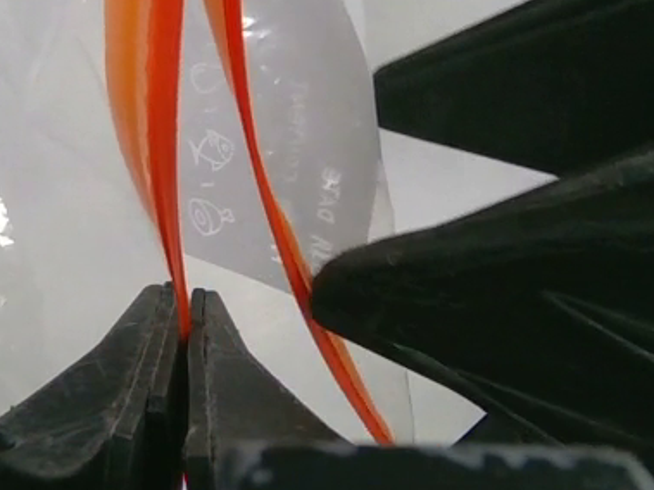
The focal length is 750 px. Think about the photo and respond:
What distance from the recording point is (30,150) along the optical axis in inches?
12.58

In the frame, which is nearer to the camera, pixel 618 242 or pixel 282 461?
pixel 282 461

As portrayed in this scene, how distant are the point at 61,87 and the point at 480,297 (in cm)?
27.2

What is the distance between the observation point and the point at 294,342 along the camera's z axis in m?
0.408

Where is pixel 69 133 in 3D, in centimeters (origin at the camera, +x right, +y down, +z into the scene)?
(-11.9, -5.2, 33.2)

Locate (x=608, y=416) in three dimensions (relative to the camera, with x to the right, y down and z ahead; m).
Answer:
(0.041, 0.025, 0.118)

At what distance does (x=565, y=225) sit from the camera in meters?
0.104

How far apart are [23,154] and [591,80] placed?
0.242m

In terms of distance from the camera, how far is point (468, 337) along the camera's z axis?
0.118 meters

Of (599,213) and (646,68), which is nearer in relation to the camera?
(599,213)

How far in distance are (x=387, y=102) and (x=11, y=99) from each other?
20.7cm

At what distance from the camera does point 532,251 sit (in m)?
0.106

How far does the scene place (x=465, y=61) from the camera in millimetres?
171

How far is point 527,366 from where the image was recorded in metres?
0.119

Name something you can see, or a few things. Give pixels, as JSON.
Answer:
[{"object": "zip-top bag", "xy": [216, 157]}]

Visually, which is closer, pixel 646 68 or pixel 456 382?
pixel 456 382

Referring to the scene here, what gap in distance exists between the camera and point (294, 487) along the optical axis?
0.033 m

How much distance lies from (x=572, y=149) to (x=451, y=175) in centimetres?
33.1
